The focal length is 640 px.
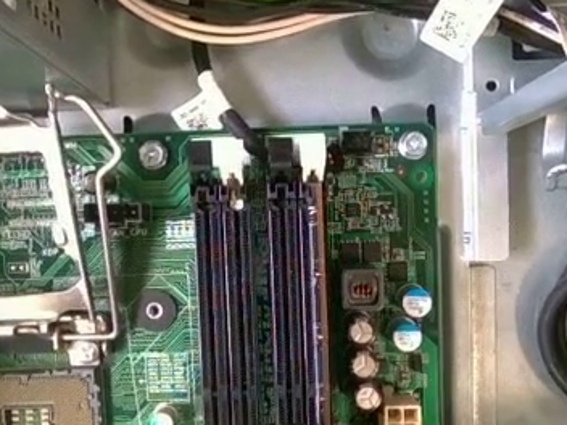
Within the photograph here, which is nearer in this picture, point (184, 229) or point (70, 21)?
point (70, 21)

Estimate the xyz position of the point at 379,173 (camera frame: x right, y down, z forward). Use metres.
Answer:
(0.026, -0.011, 0.178)

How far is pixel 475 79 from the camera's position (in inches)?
7.22

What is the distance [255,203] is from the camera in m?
0.171

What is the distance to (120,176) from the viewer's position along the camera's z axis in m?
0.177

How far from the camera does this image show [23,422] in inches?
6.89

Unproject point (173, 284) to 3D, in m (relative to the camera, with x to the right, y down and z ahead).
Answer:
(-0.031, 0.020, 0.177)

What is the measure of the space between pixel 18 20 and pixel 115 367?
0.315 feet

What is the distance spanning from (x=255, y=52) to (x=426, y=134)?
5.4cm

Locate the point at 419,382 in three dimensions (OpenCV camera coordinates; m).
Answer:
(0.039, 0.048, 0.177)

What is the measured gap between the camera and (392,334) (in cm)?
17.0

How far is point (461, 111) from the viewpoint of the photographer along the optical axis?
0.615ft

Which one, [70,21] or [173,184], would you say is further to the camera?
[173,184]

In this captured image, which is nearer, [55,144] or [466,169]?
[55,144]

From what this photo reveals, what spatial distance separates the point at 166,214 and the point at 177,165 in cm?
1.4

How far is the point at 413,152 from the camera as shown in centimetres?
17.7

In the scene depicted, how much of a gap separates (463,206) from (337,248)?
0.136 ft

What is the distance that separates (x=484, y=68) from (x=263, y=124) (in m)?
0.064

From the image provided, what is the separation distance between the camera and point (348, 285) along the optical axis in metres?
0.171

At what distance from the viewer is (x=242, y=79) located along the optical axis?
18.8cm

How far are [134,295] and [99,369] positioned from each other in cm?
2.3
